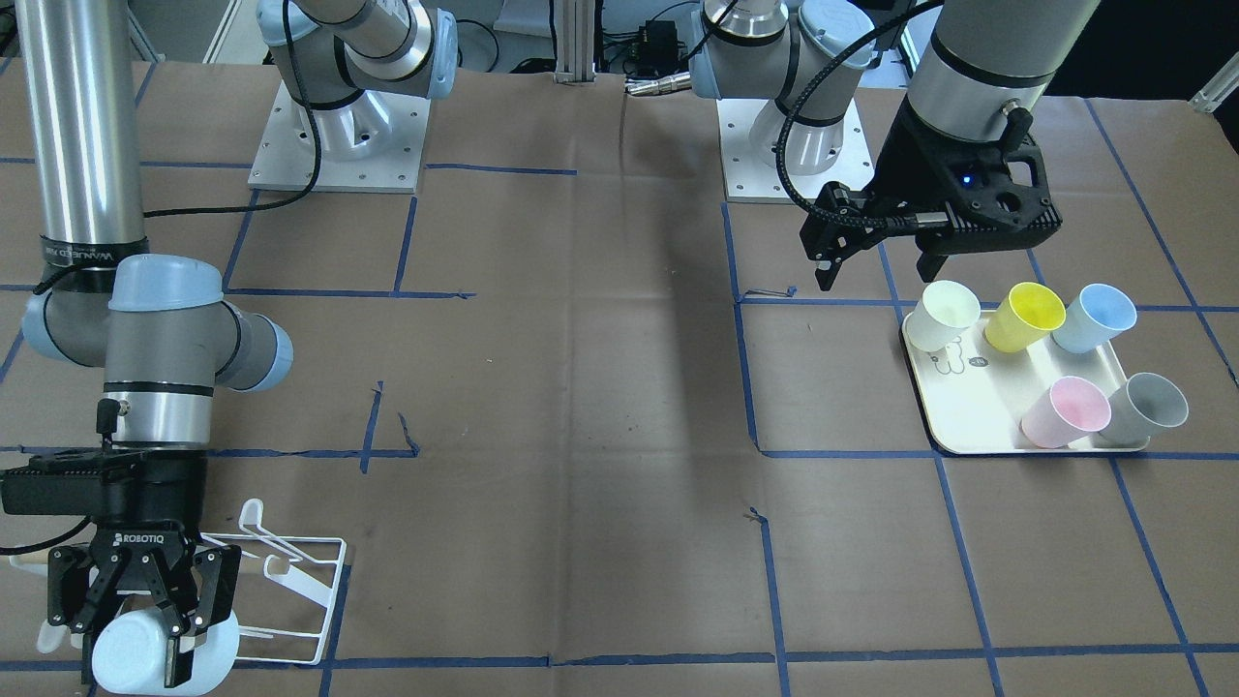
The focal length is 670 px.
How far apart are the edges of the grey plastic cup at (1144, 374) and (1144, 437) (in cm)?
8.3
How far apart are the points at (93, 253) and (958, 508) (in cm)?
96.2
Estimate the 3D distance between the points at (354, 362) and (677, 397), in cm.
43.4
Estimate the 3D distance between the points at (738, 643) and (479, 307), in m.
0.551
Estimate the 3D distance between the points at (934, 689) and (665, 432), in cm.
41.4
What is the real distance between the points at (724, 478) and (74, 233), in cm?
70.9
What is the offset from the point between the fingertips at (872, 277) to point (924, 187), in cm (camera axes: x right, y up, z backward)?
-1.3, 4.6, 12.9
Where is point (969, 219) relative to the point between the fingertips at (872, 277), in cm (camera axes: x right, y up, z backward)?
-0.8, 1.5, 17.9
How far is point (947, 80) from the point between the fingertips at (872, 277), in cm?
20.7
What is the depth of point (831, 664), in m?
0.745
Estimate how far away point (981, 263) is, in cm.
103.7
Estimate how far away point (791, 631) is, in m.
0.761
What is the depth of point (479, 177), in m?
1.076
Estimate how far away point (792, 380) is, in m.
0.919
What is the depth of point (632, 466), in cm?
85.2
